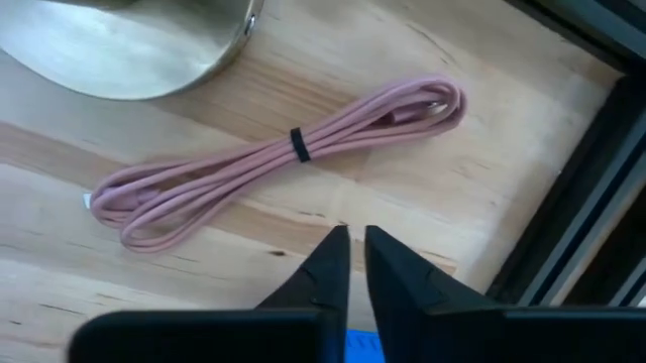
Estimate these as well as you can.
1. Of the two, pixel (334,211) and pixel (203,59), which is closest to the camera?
The nearer one is pixel (203,59).
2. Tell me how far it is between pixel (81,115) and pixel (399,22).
The distance is about 0.14 meters.
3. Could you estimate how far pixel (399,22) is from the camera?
I'd say 0.14 meters.
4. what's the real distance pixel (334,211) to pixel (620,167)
Looks like 0.13 meters.
